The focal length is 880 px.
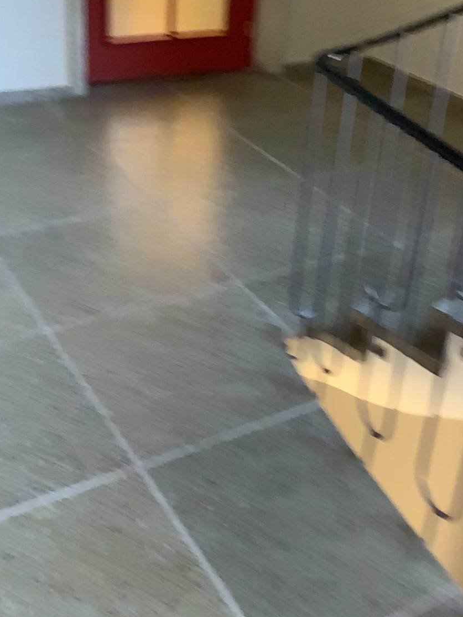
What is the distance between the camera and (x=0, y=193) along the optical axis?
11.8 feet

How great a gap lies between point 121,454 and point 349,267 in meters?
1.23

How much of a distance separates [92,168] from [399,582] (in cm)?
241

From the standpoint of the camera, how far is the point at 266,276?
313 cm

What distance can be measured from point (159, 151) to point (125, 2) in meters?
1.05

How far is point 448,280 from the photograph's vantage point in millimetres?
3075

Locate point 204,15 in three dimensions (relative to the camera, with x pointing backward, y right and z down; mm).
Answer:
(-4839, -155, -1645)

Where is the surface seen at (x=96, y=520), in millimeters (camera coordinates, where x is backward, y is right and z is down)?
(-2121, -313, 492)

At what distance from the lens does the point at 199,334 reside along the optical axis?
282 centimetres

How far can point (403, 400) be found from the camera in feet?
6.93

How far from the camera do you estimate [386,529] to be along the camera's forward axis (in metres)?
2.15

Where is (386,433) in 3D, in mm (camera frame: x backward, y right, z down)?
(-2284, 399, 320)

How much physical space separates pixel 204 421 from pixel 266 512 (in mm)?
377

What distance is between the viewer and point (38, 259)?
3.15m

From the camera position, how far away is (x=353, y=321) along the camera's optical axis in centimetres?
270

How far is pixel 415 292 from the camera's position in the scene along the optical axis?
9.97 feet
